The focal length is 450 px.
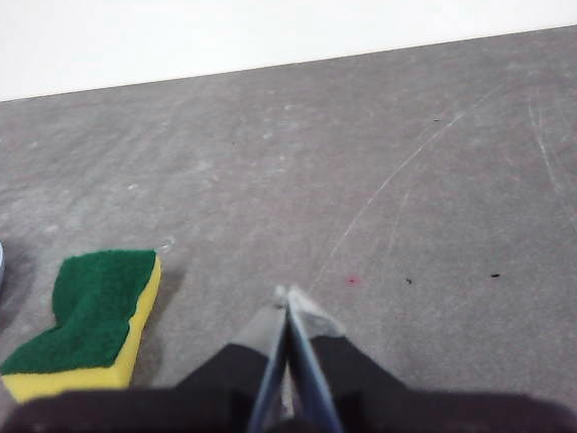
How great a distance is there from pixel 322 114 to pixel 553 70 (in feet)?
0.930

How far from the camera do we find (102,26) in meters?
0.738

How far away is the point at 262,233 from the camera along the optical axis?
36.7 centimetres

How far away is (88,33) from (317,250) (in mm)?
626

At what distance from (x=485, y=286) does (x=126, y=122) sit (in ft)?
1.718

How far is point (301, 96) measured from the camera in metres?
0.614

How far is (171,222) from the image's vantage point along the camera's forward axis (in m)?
0.403

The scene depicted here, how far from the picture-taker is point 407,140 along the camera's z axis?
0.460m

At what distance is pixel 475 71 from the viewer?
589mm

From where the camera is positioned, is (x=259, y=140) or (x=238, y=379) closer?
(x=238, y=379)

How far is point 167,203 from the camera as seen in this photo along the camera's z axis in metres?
0.431

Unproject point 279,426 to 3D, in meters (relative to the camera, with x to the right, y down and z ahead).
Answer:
(-0.001, 0.036, 0.078)

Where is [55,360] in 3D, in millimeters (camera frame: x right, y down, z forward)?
(-126, 78, 247)

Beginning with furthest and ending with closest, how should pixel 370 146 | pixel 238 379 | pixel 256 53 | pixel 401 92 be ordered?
1. pixel 256 53
2. pixel 401 92
3. pixel 370 146
4. pixel 238 379

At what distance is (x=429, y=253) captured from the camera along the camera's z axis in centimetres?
31.7

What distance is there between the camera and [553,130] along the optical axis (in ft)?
1.412

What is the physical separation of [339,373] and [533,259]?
10.20 inches

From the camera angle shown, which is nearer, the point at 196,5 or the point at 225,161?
the point at 225,161

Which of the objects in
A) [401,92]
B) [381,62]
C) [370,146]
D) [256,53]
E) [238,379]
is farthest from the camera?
[256,53]

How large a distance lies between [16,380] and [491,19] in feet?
2.428

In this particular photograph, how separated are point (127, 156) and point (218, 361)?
0.491 m

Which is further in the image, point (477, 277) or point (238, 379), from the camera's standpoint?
point (477, 277)

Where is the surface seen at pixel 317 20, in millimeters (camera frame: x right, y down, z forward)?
(45, -305, 708)
